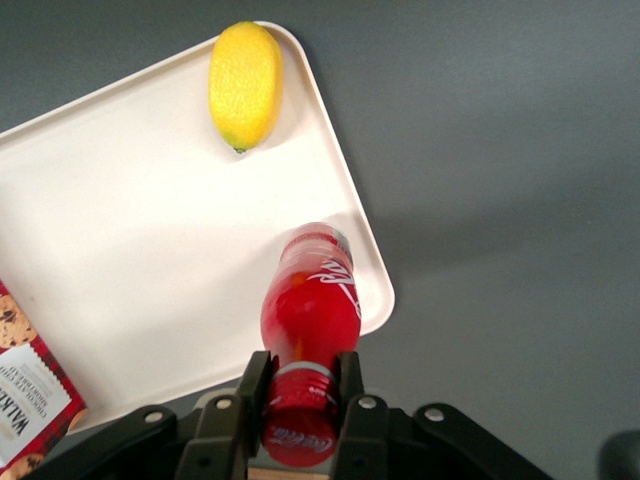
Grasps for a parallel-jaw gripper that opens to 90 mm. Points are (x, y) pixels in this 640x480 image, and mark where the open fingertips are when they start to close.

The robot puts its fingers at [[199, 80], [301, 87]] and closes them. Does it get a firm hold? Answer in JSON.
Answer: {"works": true}

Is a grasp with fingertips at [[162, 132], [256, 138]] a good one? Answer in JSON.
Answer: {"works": false, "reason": "finger_hits_object"}

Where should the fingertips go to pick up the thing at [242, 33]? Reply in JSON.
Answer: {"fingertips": [[201, 86], [298, 97]]}

